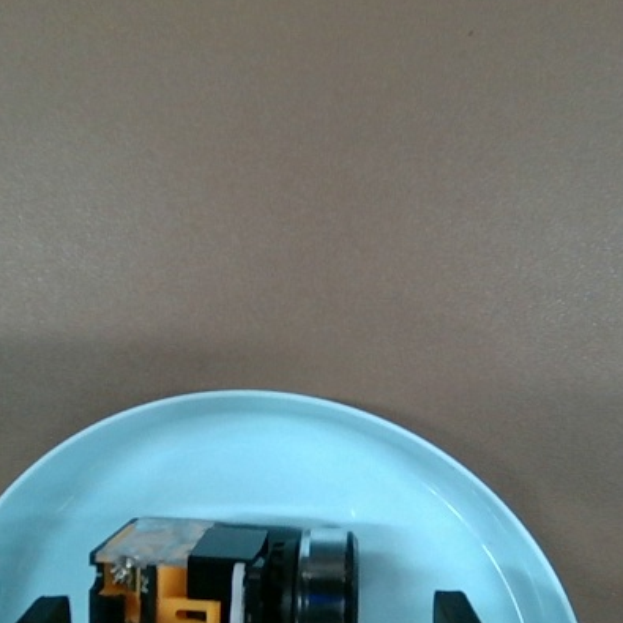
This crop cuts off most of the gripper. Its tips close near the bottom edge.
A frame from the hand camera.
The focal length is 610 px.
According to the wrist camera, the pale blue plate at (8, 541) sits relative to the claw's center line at 0.012 metres up.
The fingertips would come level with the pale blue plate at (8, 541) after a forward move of 0.015 metres.
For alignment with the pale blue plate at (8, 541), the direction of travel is left.
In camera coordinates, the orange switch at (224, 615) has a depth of 0.148 metres.
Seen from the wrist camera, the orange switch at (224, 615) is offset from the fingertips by 0.007 metres left.
